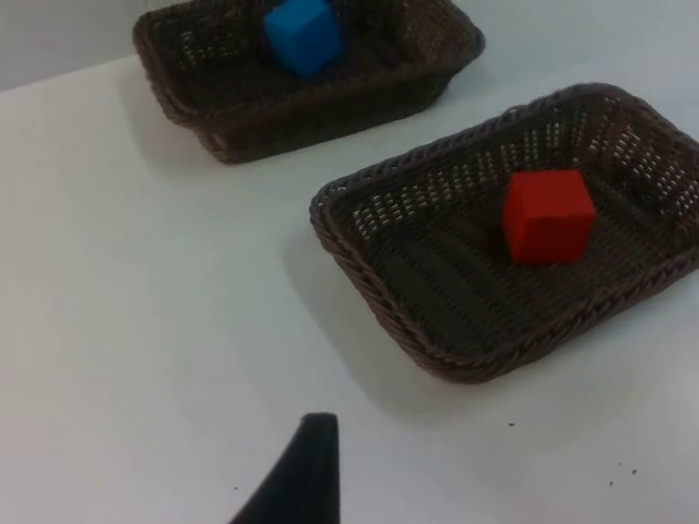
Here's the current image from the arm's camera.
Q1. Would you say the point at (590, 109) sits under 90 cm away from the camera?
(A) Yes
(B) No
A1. (A) Yes

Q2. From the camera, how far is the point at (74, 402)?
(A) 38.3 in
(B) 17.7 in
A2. (B) 17.7 in

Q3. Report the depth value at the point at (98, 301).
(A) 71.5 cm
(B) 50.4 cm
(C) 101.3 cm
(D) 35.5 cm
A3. (B) 50.4 cm

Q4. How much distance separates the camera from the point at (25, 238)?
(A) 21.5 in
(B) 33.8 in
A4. (A) 21.5 in

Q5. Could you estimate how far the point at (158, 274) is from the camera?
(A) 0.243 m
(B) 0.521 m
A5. (B) 0.521 m

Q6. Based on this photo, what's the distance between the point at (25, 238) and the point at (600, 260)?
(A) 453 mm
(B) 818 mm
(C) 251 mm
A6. (A) 453 mm

